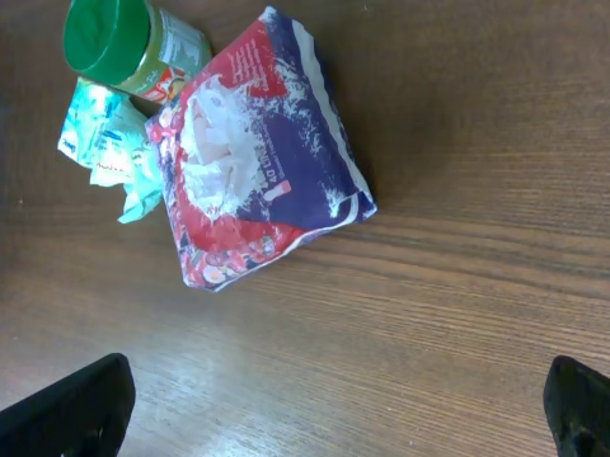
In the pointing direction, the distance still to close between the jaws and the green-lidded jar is 22.5cm.
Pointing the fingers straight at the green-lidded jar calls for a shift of 13.4cm to the left and 6.5cm up.
